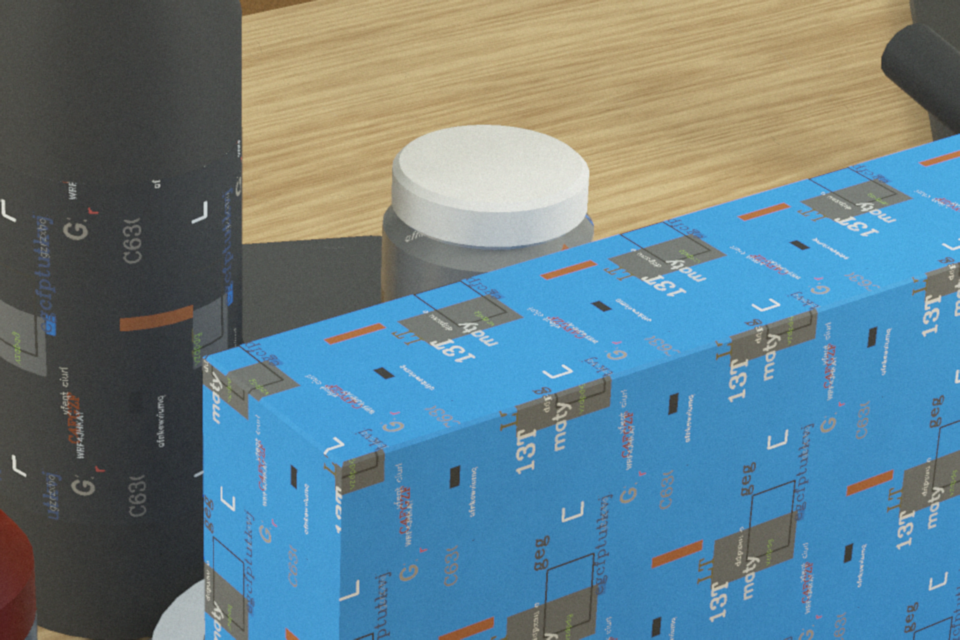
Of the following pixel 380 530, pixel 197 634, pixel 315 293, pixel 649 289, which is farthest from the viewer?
pixel 315 293

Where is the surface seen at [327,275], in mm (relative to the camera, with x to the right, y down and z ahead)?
(-55, -16, 1090)

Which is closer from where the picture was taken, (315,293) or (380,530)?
(380,530)

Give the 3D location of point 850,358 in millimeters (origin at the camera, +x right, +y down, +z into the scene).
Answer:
(86, 9, 697)

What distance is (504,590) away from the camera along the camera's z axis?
25.95 inches

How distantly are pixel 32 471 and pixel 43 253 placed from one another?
0.240 ft

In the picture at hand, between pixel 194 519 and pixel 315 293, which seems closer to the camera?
pixel 194 519

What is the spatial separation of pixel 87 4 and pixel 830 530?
248 millimetres

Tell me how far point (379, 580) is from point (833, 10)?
0.771m

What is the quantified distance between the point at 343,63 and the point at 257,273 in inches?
8.55

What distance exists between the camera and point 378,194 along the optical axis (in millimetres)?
1171

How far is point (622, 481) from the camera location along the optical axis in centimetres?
66.7

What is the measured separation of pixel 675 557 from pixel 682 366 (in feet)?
0.167

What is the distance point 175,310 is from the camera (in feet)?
2.779

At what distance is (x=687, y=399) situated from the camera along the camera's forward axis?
2.195 feet

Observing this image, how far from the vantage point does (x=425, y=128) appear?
122.8 cm

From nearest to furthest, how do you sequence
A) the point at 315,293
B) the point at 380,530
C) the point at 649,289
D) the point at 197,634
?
the point at 380,530, the point at 649,289, the point at 197,634, the point at 315,293

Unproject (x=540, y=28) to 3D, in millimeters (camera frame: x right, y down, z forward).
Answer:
(27, -129, 1327)

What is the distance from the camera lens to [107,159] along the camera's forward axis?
0.818 m

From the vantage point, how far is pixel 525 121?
4.060ft

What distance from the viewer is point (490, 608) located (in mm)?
659

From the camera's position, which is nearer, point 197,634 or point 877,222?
point 877,222

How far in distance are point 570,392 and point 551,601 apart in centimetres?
5.3
